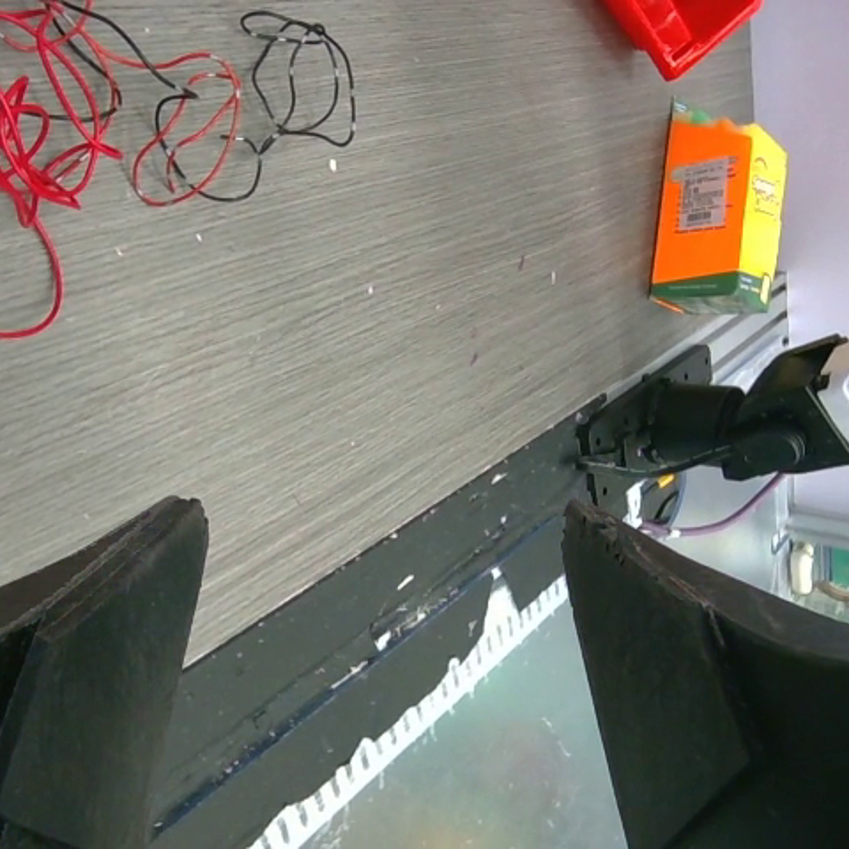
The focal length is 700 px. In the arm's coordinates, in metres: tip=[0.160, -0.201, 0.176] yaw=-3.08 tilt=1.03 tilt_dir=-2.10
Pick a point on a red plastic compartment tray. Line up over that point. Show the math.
Red plastic compartment tray: at (676, 34)
Where the gripper would land: (101, 448)
Offset right in the image ≈ 0.356 m
Offset up in the image ≈ 0.250 m
Image right, in the arm's axes = (cos(yaw), sin(yaw)) = (cos(-3.08), sin(-3.08)) = (-0.998, -0.062)
Image up, in the arm's axes = (-sin(yaw), cos(yaw)) = (0.062, -0.998)
Move = offset right × image right + offset up × image up = 0.356 × (-0.998, -0.062) + 0.250 × (0.062, -0.998) = (-0.340, -0.272) m
Goal = tip + move = (0.160, -0.201) + (-0.340, -0.272) = (-0.180, -0.473) m
Distance to move = √((-0.340)² + (-0.272)²) = 0.435 m
Lined up already (within 0.02 m)? 0.435 ≥ 0.02, so no
